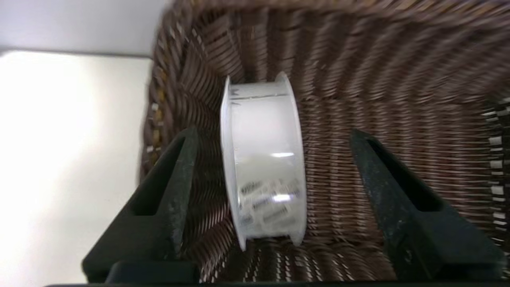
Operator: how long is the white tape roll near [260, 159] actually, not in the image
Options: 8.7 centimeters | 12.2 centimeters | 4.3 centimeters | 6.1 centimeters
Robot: 8.7 centimeters
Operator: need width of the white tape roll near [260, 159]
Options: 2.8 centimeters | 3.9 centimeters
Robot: 3.9 centimeters
